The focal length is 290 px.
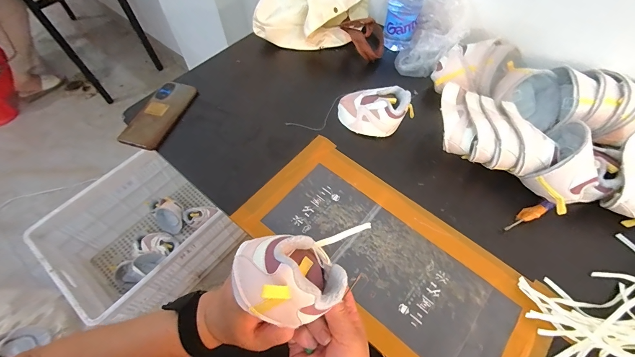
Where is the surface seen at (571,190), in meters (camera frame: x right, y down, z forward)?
(0.359, 0.017, 0.417)

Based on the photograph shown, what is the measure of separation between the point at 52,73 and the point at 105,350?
6.764 ft

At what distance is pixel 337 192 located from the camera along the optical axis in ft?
1.589

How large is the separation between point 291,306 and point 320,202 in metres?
0.252

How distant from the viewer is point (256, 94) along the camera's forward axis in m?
0.606

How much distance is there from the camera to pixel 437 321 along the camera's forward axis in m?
0.377

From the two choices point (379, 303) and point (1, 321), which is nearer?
point (379, 303)

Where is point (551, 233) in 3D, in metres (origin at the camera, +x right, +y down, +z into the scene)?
(0.355, 0.084, 0.448)

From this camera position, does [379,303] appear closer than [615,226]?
Yes

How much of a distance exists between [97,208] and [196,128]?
79.1 centimetres

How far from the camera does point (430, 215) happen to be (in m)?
0.463

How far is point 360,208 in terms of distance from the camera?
47.0 centimetres

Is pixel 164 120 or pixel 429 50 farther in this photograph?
pixel 429 50

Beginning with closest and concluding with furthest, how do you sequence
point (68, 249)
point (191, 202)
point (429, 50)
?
1. point (429, 50)
2. point (68, 249)
3. point (191, 202)

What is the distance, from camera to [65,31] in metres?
1.971

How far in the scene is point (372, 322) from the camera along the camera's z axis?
38.2cm

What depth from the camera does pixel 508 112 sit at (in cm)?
46.1

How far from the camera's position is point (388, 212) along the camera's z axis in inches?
18.22

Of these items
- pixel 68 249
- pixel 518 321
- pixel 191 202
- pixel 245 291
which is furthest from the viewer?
pixel 191 202

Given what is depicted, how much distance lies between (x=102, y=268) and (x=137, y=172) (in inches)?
16.58

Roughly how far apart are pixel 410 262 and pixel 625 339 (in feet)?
0.819

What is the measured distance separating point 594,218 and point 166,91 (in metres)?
0.799

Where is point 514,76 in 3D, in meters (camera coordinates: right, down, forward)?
(0.367, -0.190, 0.549)
